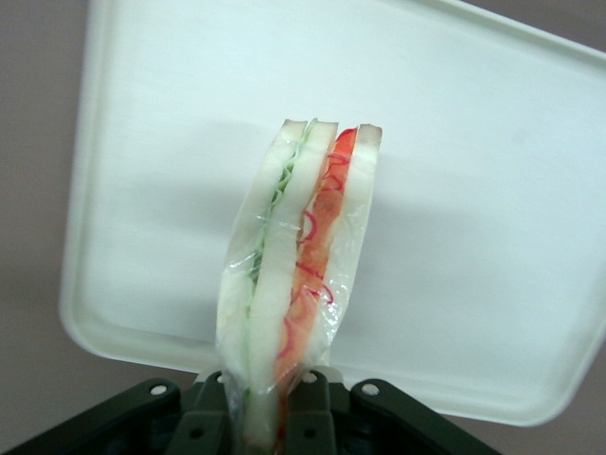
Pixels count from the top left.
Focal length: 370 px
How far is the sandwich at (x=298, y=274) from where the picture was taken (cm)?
I'd say 12.3 cm.
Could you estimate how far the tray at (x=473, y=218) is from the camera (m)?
It's roughly 0.252 m from the lens.
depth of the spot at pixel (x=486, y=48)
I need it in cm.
I'd say 22.1 cm.
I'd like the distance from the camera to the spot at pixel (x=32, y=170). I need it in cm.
The spot at pixel (x=32, y=170) sits about 22.0 cm away.
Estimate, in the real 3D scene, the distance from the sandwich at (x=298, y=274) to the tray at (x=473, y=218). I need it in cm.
Looks like 17.6 cm.
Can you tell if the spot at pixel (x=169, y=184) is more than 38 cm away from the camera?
no
